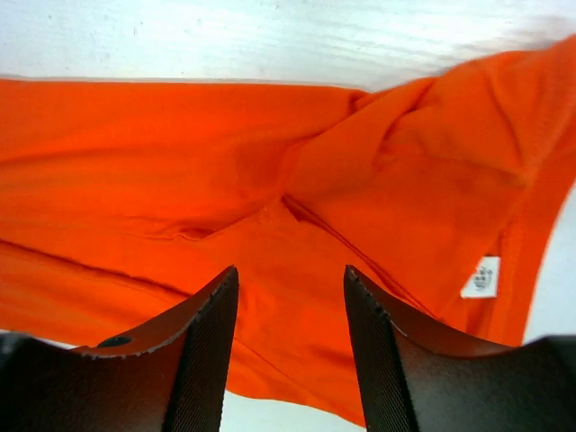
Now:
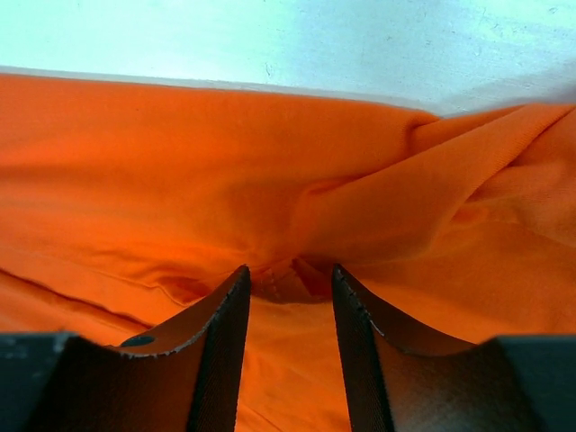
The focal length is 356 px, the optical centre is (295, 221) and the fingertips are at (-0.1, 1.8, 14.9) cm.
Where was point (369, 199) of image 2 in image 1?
[330, 147]
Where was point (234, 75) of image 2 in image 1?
[238, 74]
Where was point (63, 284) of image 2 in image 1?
[91, 253]
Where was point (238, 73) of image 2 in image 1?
[241, 72]
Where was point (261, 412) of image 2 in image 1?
[258, 350]
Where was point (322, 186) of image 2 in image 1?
[299, 144]
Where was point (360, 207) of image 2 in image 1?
[325, 153]
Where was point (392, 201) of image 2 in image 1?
[345, 146]
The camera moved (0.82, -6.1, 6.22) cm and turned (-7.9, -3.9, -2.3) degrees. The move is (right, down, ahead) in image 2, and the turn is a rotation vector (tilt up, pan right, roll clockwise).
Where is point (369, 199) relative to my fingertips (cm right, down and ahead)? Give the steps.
Same point in image 1: (330, 147)
Lens distortion: small
Without the rotation = (330, 147) rotated by (7.9, 3.9, 2.3) degrees = (361, 95)
Disparity in y = 95 - 199 = -104 px
Pixels from centre = 95 - 221 = -126 px
Depth = (focal length × move down - pixels from centre × move ahead) / disparity = (356 × (-6.1) - (-126) × 6.22) / (-104) = (-2171.6 - (-783.72)) / (-104) = -1387.88 / (-104) = 13.3 cm
Right of the camera = (x - centre x) × depth / focal length = (369 - 295) × 13.3 / 356 = 2.8 cm
Down from the camera = (y - centre y) × depth / focal length = (199 - 221) × 13.3 / 356 = -0.8 cm
From the fingertips = (right, down, depth) - fingertips = (2.8, -0.8, 13.3) - (-0.1, 1.8, 14.9) = (2.9, -2.6, -1.6) cm
Between the fingers? no
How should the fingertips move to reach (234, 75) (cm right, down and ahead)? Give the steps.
Same point in image 1: (238, 74)
Lens distortion: small
Without the rotation = (238, 74) rotated by (7.9, 3.9, 2.3) degrees = (267, 12)
Disparity in y = 12 - 75 = -63 px
Pixels from centre = 12 - 221 = -209 px
Depth = (focal length × move down - pixels from centre × move ahead) / disparity = (356 × (-6.1) - (-209) × 6.22) / (-63) = (-2171.6 - (-1299.98)) / (-63) = -871.62 / (-63) = 13.8 cm
Right of the camera = (x - centre x) × depth / focal length = (234 - 295) × 13.8 / 356 = -2.4 cm
Down from the camera = (y - centre y) × depth / focal length = (75 - 221) × 13.8 / 356 = -5.7 cm
From the fingertips = (right, down, depth) - fingertips = (-2.4, -5.7, 13.8) - (-0.1, 1.8, 14.9) = (-2.3, -7.5, -1.1) cm
Between the fingers? no
